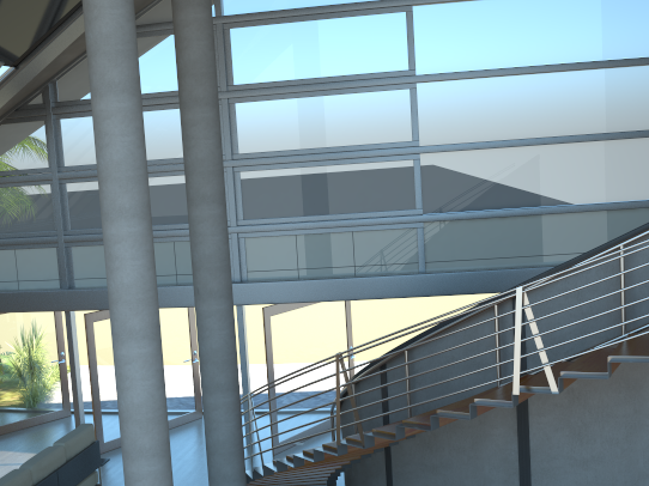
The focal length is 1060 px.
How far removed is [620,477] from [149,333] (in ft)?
13.5

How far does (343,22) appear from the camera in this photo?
13838 millimetres

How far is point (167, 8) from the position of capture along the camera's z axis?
557 inches

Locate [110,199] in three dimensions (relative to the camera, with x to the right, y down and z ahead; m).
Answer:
(-1.59, -0.33, 7.86)

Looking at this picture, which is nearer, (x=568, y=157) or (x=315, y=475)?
(x=315, y=475)

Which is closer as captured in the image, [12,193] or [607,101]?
[607,101]

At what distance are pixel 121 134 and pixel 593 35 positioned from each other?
7845 millimetres

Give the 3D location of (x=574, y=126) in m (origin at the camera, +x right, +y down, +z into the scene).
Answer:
(3.14, -1.47, 13.80)

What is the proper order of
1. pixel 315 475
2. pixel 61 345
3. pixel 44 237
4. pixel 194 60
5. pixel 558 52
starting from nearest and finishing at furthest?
pixel 194 60 → pixel 315 475 → pixel 558 52 → pixel 44 237 → pixel 61 345

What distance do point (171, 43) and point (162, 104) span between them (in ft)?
2.66

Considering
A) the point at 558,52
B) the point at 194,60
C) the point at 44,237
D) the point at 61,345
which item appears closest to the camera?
the point at 194,60

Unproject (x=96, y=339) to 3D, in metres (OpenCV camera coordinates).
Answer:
(-3.13, 1.32, 14.36)

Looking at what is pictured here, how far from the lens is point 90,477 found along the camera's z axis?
12.1 metres

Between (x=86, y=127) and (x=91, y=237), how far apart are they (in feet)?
4.97

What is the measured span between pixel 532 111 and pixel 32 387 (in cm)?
855

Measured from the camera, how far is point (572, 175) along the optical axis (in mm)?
13855

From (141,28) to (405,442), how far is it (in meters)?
6.92

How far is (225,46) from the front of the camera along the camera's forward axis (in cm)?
1404

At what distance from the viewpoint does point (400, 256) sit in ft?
46.0

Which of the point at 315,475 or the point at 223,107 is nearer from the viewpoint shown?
the point at 315,475

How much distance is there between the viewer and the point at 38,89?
14584 mm

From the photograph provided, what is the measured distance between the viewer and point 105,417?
14.5 metres

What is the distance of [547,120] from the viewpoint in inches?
543
